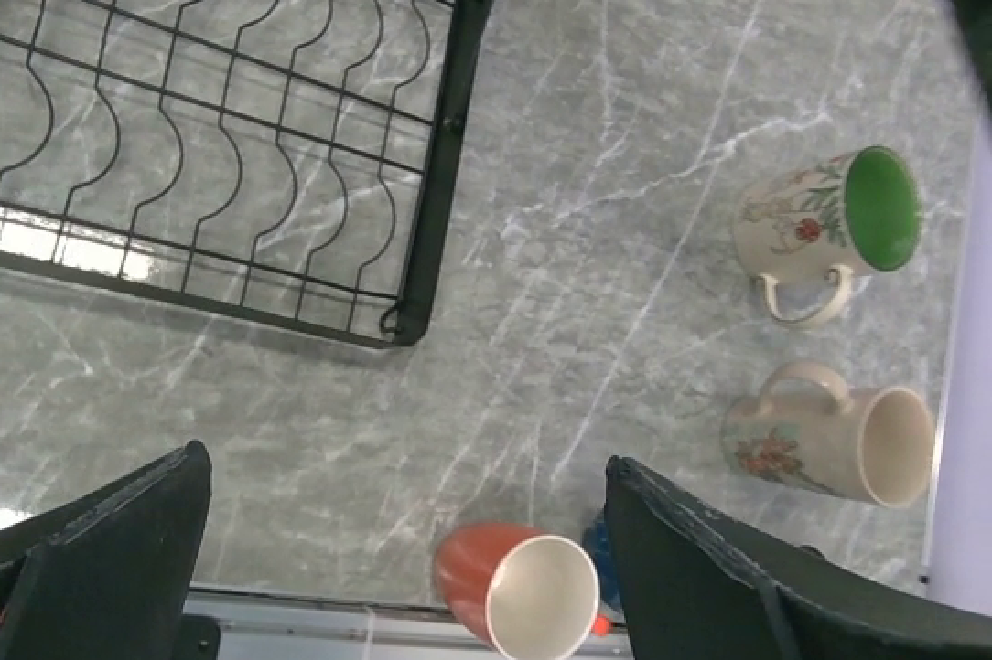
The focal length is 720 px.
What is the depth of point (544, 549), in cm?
47.1
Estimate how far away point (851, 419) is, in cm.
52.4
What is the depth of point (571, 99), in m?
0.576
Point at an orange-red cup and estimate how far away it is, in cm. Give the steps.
Pixel: (520, 585)
Edges: (450, 534), (586, 633)
Size in pixels = sqrt((586 - 450)^2 + (633 - 534)^2) = 168 px
Real size: about 11.3 cm
Depth = focal length * real size / size in pixels = 720 * 11.3 / 168 = 48.4 cm
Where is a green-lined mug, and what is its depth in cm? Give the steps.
Pixel: (830, 222)
Edges: (808, 168), (850, 289)
Size in pixels = sqrt((850 - 808)^2 + (289 - 168)^2) = 128 px
Real size: about 10.6 cm
Depth = focal length * real size / size in pixels = 720 * 10.6 / 128 = 59.6 cm
